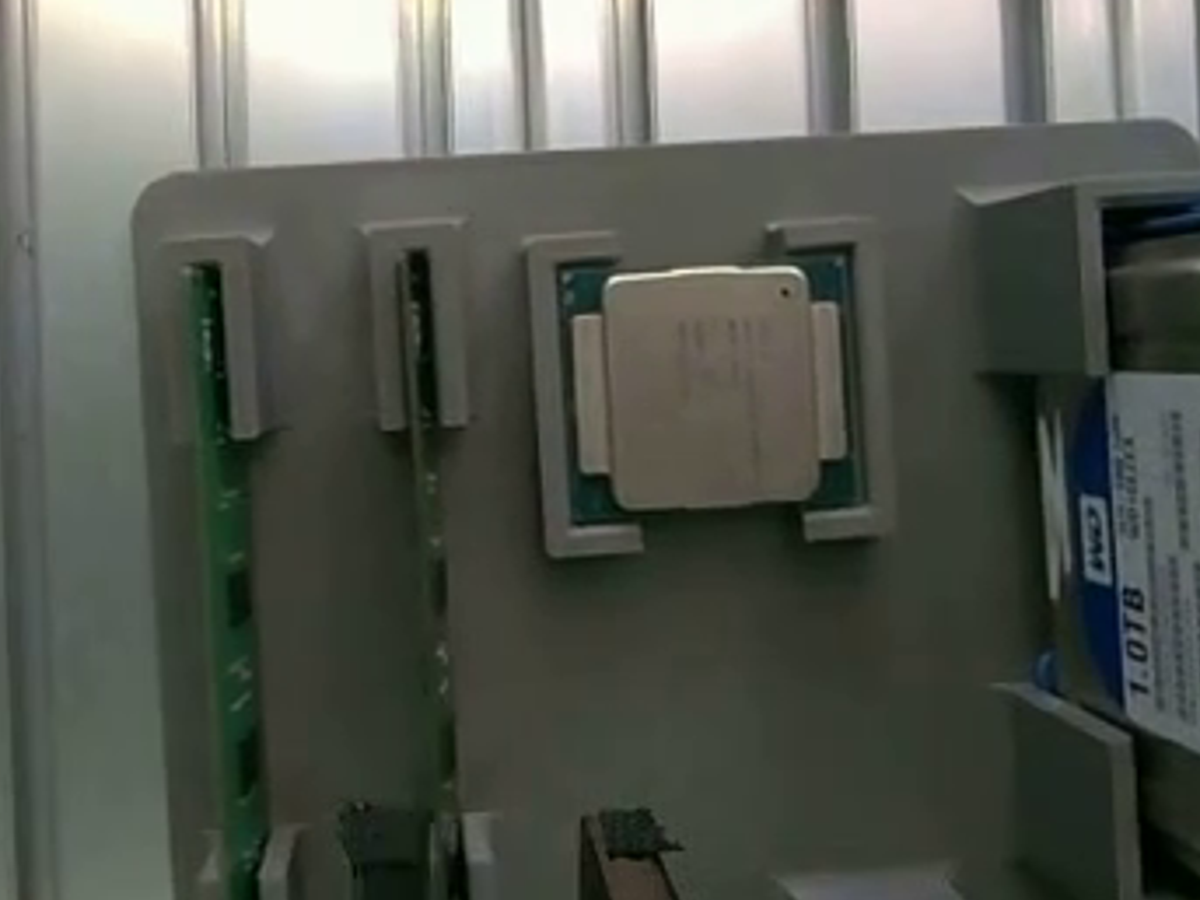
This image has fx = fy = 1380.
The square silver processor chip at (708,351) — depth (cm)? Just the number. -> 24.8
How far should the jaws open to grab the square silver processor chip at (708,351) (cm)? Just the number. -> 3.8
